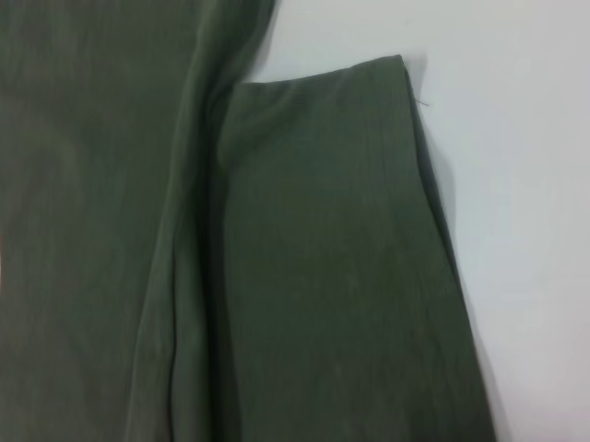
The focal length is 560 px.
Prompt: how far the spot at pixel x=222, y=224 from the spot at pixel x=489, y=201
In m, please. No need to be exact. Answer in JSON.
Response: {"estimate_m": 0.12}

Prompt: Estimate how far from the lens the spot at pixel x=222, y=224 is. In m, please. No need to be exact. Answer in JSON.
Response: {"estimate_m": 0.26}

Prompt: From where this photo was taken, how far away is the spot at pixel x=253, y=222 (m)? No need to be exact. Answer in JSON.
Response: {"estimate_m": 0.25}

Prompt: What's the camera depth reading for the spot at pixel x=44, y=145 (m)? No need to be exact. Answer in JSON.
Response: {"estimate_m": 0.32}

Prompt: How much distance separates the camera from the spot at pixel x=251, y=38 (m)? No need to be exact. Answer in JSON.
Response: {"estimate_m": 0.27}

Prompt: Is the camera more than 0.11 m away from the spot at pixel x=129, y=393? Answer in JSON.
Response: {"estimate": true}

Prompt: If you stretched a string from the spot at pixel x=288, y=269 straight to the spot at pixel x=129, y=393, how long would it be (m)? No need to be exact. Answer in JSON.
Response: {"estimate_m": 0.09}

Prompt: What's the straight distance from the spot at pixel x=44, y=145 over to the spot at pixel x=253, y=222 (m)? No need to be exact. Answer in JSON.
Response: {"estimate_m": 0.15}

